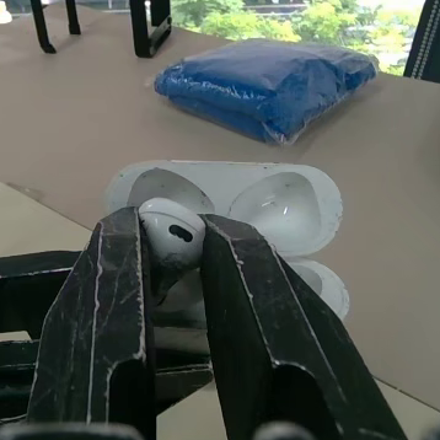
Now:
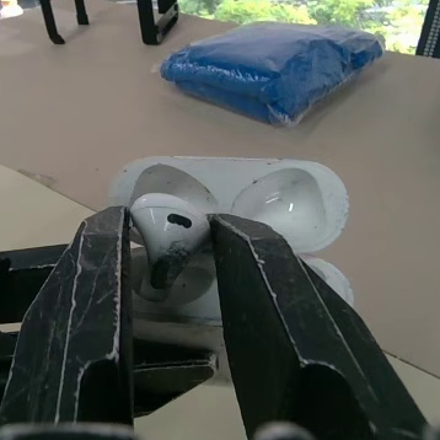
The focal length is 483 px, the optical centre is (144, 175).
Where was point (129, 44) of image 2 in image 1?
[121, 56]
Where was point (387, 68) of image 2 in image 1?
[380, 89]
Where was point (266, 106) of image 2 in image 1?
[261, 124]
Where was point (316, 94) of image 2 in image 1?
[311, 113]
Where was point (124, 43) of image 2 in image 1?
[116, 55]
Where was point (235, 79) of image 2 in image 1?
[230, 96]
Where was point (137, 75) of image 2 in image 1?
[129, 88]
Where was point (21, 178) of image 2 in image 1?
[9, 191]
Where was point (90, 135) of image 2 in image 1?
[81, 148]
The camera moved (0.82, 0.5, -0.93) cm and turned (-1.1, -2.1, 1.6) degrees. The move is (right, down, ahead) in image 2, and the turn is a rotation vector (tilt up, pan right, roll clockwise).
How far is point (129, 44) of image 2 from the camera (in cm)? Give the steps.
In image 1: (121, 56)
Lens distortion: small
Corrected for the turn = (121, 56) rotated by (1.1, 2.1, -1.6) degrees = (135, 47)
Disparity in x = 135 - 129 = 6 px, too small to triangulate
Estimated depth ≈ 58.7 cm
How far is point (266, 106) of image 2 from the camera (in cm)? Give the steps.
In image 1: (261, 124)
Lens distortion: small
Corrected for the turn = (261, 124) rotated by (1.1, 2.1, -1.6) degrees = (279, 111)
Disparity in x = 279 - 266 = 13 px
Pixels from centre = 279 - 144 = 135 px
Depth = (focal length × move right - pixels from centre × move ahead) / disparity = (483 × 0.82 - 135 × (-0.93)) / 13 = (396.06 - (-125.55)) / 13 = 521.61 / 13 = 40.1 cm
